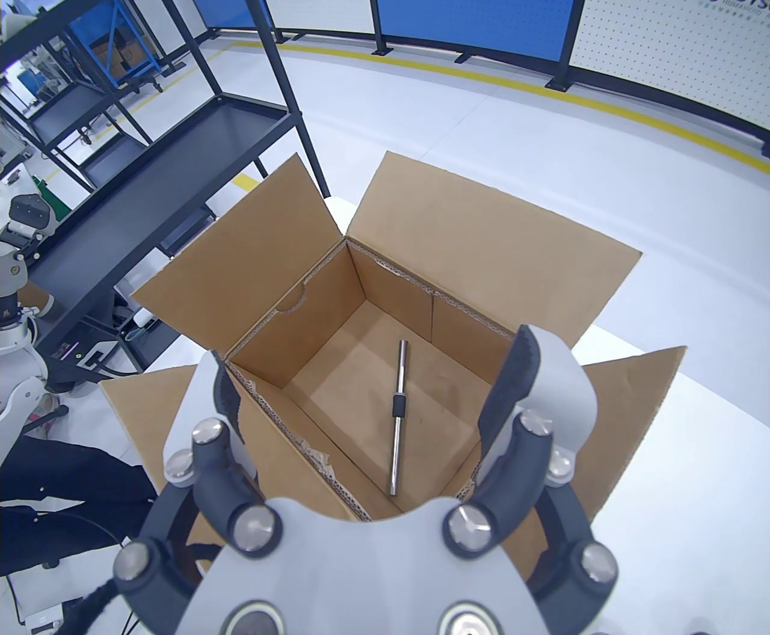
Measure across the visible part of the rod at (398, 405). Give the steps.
Real size: about 21.3 cm
Endpoints: (394, 495), (402, 339)
Size in pixels = sqrt((402 - 394)^2 + (495 - 339)^2) = 156 px
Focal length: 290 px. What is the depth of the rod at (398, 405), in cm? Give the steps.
Distance = focal length * real size / size in pixels = 290 * 21.3 / 156 = 39.6 cm
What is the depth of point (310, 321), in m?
0.439
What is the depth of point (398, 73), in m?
2.072
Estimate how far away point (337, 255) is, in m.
0.402
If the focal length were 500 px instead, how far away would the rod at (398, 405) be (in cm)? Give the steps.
Distance = focal length * real size / size in pixels = 500 * 21.3 / 156 = 68.3 cm
